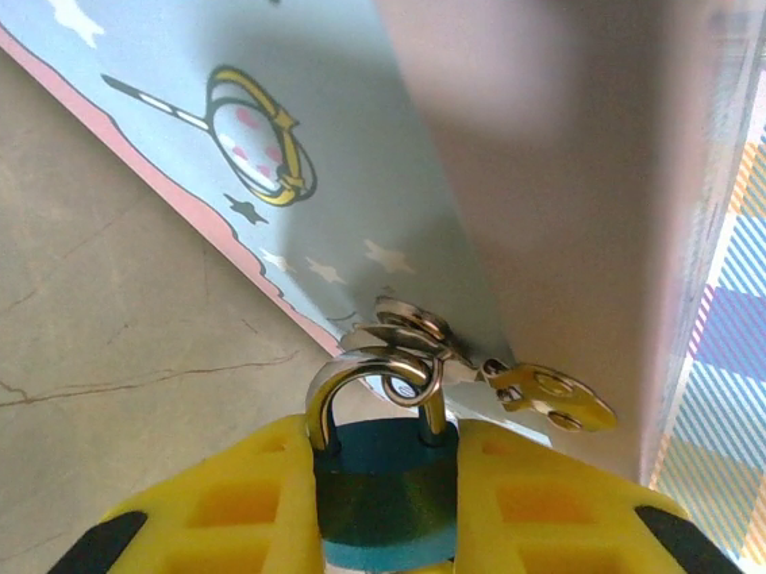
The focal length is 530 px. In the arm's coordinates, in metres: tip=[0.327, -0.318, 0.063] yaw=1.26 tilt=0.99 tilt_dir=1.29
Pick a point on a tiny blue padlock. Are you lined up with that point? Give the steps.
Tiny blue padlock: pixel (384, 500)
Where the gripper would land if it went straight down: (222, 371)
Offset right in the picture ~ -0.013 m, after correcting for the viewing angle (in raw pixels, the point is right of the landing spot)
Offset up in the picture ~ 0.004 m
Picture right, in the arm's axes = (cos(yaw), sin(yaw)) = (cos(1.26), sin(1.26)) = (0.306, 0.952)
Picture up, in the arm's axes = (-sin(yaw), cos(yaw)) = (-0.952, 0.306)
Move = offset right * picture right + offset up * picture up = -0.013 * (0.306, 0.952) + 0.004 * (-0.952, 0.306) = (-0.008, -0.011) m
New position = tip + move = (0.327, -0.318) + (-0.008, -0.011) = (0.319, -0.329) m
Distance to move = sqrt((-0.008)**2 + (-0.011)**2) = 0.014 m
Lined up (within 0.02 m)? 0.014 < 0.02, so yes
